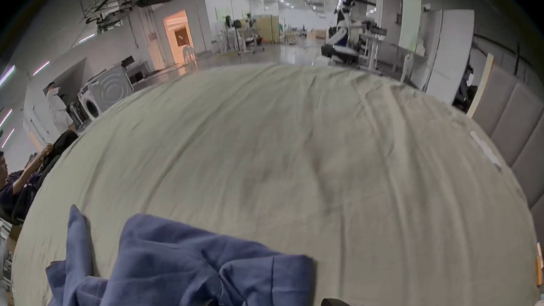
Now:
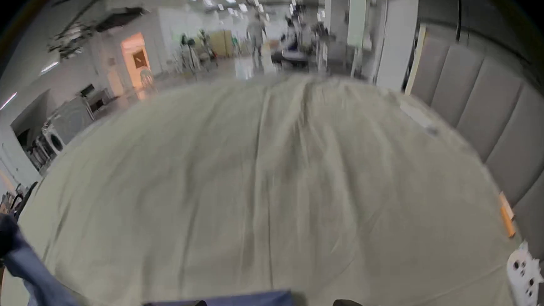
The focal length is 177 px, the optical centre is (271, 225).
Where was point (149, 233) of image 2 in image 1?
[284, 247]
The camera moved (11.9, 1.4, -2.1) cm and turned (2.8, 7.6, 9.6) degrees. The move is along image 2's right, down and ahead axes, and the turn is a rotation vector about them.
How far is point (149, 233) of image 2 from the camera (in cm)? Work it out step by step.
Same point in image 1: (284, 247)
Lens distortion: too large to triangulate
Depth: about 15.1 cm
